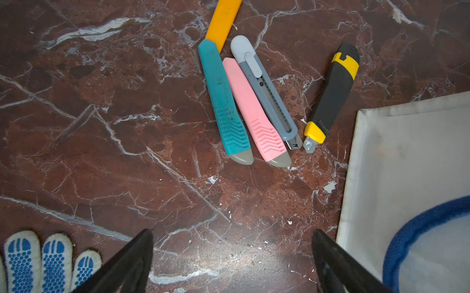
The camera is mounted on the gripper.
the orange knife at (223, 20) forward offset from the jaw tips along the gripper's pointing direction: 20.4 centimeters.
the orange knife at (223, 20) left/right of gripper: Left.
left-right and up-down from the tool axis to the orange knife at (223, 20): Left: 1.4 centimeters and up: 12.9 centimeters.
